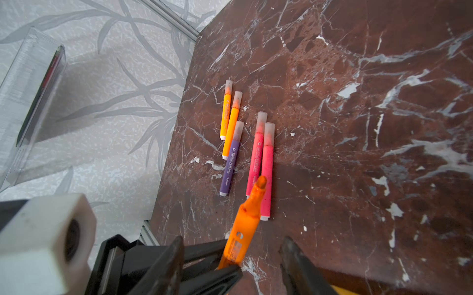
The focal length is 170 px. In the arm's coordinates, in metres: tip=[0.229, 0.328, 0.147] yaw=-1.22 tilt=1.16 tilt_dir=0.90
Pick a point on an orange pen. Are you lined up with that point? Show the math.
Orange pen: pixel (248, 215)
Going straight down, the gripper lands at: (328, 237)
Gap right in the image ≈ 0.003 m
Gap up in the image ≈ 0.014 m
Image right, in the arm's axes = (cos(yaw), sin(yaw)) = (cos(-1.22), sin(-1.22)) = (0.344, -0.939)
Image up, in the arm's axes = (-sin(yaw), cos(yaw)) = (0.939, 0.344)
Move = gap right * image right + gap up * image up = 0.003 * (0.344, -0.939) + 0.014 * (0.939, 0.344) = (0.014, 0.002) m
New position = tip + move = (0.229, 0.328) + (0.014, 0.002) = (0.243, 0.330) m
Distance to move = sqrt(0.014^2 + 0.002^2) = 0.014 m
Lined up (within 0.02 m)? 0.014 < 0.02, so yes
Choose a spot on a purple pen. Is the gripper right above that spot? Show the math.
Purple pen: pixel (239, 126)
Going straight down, the gripper lands at: (328, 237)
Gap right in the image ≈ -0.112 m
Gap up in the image ≈ 0.174 m
Image right, in the arm's axes = (cos(yaw), sin(yaw)) = (cos(-1.22), sin(-1.22)) = (0.344, -0.939)
Image up, in the arm's axes = (-sin(yaw), cos(yaw)) = (0.939, 0.344)
Move = gap right * image right + gap up * image up = -0.112 * (0.344, -0.939) + 0.174 * (0.939, 0.344) = (0.125, 0.165) m
New position = tip + move = (0.229, 0.328) + (0.125, 0.165) = (0.354, 0.493) m
Distance to move = sqrt(0.125^2 + 0.165^2) = 0.207 m
Lined up (within 0.02 m)? 0.207 >= 0.02, so no
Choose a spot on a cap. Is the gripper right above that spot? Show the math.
Cap: pixel (261, 115)
Going straight down, the gripper lands at: (328, 237)
Gap right in the image ≈ -0.057 m
Gap up in the image ≈ 0.168 m
Image right, in the arm's axes = (cos(yaw), sin(yaw)) = (cos(-1.22), sin(-1.22)) = (0.344, -0.939)
Image up, in the arm's axes = (-sin(yaw), cos(yaw)) = (0.939, 0.344)
Move = gap right * image right + gap up * image up = -0.057 * (0.344, -0.939) + 0.168 * (0.939, 0.344) = (0.138, 0.111) m
New position = tip + move = (0.229, 0.328) + (0.138, 0.111) = (0.367, 0.439) m
Distance to move = sqrt(0.138^2 + 0.111^2) = 0.177 m
Lined up (within 0.02 m)? 0.177 >= 0.02, so no
